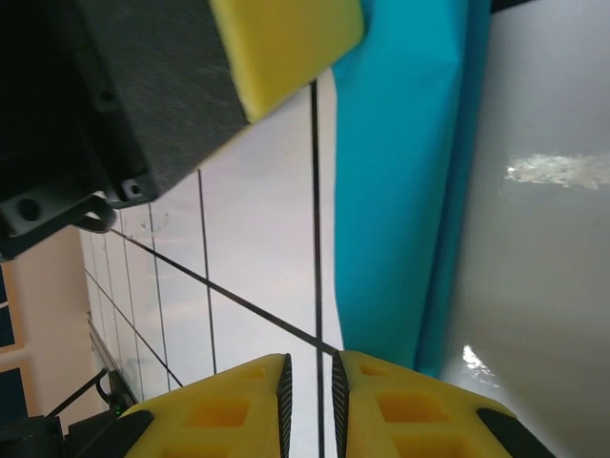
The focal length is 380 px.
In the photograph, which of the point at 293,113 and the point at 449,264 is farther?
the point at 293,113

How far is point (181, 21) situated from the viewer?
0.078 m

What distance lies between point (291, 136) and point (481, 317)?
8.8cm

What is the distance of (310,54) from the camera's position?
0.088m

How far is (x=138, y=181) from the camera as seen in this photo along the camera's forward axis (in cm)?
10.2

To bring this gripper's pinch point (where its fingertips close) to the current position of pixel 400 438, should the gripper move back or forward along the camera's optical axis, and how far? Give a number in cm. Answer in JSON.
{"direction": "back", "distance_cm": 3.6}

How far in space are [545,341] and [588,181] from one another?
0.034 m

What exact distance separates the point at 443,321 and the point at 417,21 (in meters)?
0.073

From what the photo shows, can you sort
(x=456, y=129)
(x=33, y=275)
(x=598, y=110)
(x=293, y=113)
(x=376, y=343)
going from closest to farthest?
1. (x=598, y=110)
2. (x=456, y=129)
3. (x=376, y=343)
4. (x=293, y=113)
5. (x=33, y=275)

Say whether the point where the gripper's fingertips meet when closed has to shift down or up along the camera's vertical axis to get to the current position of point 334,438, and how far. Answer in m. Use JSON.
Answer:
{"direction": "down", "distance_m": 0.045}

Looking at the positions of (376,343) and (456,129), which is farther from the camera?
(376,343)

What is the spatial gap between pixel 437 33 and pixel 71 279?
724mm

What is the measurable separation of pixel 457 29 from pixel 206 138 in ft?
0.198

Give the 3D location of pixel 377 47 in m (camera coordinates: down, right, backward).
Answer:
(-0.047, 0.018, -0.094)

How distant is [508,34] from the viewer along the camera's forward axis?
0.077 meters

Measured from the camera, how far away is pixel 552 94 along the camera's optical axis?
0.238 ft

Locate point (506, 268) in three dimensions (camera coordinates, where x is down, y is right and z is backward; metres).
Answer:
(0.008, 0.045, -0.084)

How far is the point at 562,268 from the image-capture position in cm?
7.5

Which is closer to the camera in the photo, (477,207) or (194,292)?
(477,207)

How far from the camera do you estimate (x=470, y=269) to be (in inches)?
3.59

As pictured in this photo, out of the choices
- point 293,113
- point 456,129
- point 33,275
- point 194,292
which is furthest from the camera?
point 33,275

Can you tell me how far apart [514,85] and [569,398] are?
0.066 metres

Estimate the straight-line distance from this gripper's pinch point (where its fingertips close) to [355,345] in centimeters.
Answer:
2.4

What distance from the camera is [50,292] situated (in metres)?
0.635

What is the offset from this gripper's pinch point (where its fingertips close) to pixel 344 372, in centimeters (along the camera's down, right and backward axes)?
(-0.5, 0.6, 1.5)

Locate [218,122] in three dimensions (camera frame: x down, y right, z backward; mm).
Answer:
(-26, -20, -87)

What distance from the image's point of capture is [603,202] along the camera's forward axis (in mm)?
69
